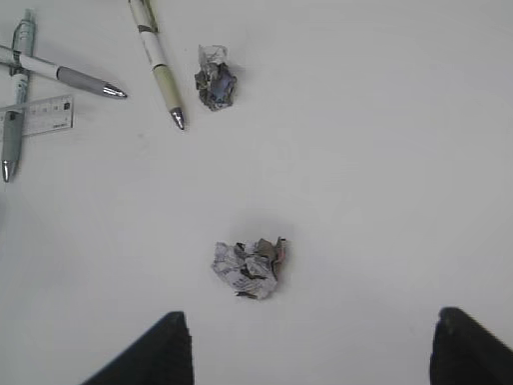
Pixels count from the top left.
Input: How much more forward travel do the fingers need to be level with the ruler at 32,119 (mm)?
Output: 296mm.
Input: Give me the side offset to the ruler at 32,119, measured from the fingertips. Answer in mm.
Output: Left 214mm.
